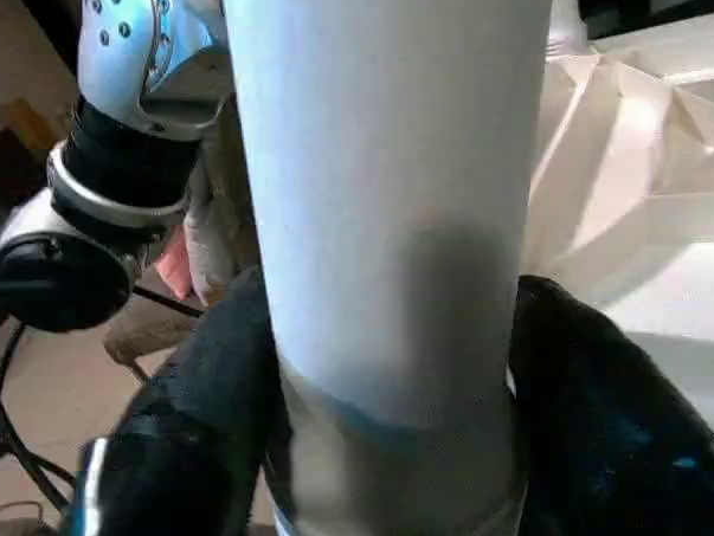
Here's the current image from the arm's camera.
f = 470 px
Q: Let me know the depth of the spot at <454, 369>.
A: I'd estimate 7 centimetres.
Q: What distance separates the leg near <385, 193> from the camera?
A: 6 centimetres, roughly.
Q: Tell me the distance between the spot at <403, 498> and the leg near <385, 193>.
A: Roughly 5 centimetres.
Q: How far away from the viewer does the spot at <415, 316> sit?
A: 7 centimetres, roughly.
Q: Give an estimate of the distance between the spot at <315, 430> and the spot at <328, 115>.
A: ~5 centimetres
